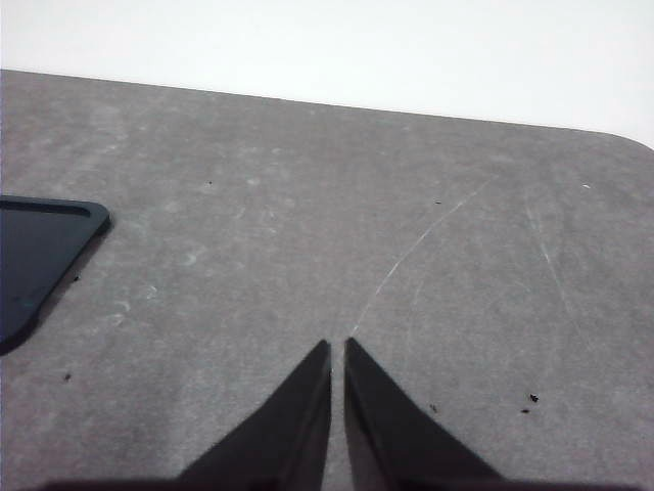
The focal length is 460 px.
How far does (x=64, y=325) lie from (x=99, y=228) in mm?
98

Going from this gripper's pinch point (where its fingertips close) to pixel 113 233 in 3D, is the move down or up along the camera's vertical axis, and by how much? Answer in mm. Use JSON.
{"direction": "up", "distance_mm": 38}

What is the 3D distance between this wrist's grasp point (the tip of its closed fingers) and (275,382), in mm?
148

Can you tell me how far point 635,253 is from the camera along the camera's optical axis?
430 mm

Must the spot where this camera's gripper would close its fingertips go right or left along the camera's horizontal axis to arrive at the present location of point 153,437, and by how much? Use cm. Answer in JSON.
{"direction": "left", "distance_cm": 8.8}

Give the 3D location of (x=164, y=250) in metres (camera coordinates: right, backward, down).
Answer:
(-0.129, -0.347, 0.005)

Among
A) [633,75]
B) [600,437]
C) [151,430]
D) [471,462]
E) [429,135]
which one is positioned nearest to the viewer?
[471,462]

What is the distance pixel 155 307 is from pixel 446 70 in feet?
1.820

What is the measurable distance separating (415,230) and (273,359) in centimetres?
19.8

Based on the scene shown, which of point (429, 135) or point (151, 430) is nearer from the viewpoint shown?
point (151, 430)

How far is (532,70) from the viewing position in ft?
2.224

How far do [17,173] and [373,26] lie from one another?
1.546 ft

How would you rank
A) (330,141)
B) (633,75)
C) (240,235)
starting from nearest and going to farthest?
(240,235), (330,141), (633,75)

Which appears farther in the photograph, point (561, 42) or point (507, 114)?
point (507, 114)

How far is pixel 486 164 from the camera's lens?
570mm

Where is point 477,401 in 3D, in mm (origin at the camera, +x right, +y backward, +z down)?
(82, -265, 90)

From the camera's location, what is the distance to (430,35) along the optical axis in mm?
649

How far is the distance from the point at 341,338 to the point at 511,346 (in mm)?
113

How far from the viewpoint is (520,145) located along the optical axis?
0.646 metres

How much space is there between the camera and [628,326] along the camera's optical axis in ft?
1.108

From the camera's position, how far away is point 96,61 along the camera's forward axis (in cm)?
65.7

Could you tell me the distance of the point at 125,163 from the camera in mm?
456

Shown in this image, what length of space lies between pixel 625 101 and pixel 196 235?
26.93 inches

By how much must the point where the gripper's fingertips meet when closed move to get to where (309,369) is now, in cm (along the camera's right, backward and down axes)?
(-0.7, 2.0, -0.2)

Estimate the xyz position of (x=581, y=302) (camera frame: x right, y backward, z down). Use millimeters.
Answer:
(190, -356, 45)

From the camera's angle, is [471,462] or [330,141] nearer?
[471,462]

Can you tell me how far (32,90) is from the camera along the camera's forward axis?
0.592 m
